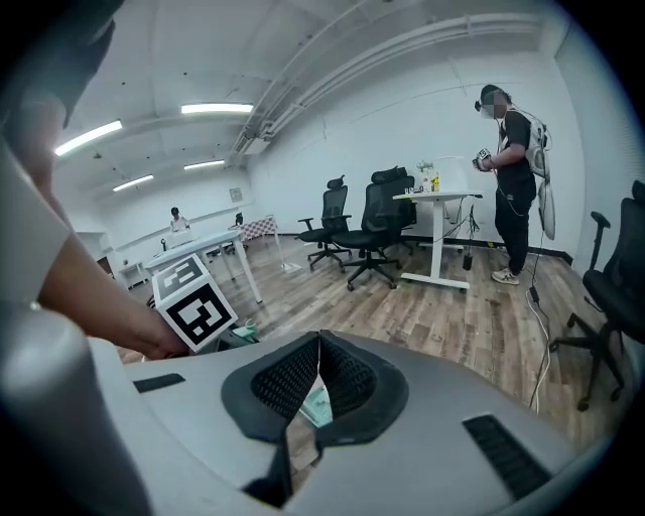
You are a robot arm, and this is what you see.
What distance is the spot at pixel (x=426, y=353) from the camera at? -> 0.64 meters.
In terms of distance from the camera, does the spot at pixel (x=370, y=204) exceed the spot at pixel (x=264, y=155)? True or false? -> False.
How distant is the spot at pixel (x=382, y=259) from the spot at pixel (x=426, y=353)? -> 1.01 meters.
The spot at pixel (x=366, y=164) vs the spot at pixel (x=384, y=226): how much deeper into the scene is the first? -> 0.80 meters.
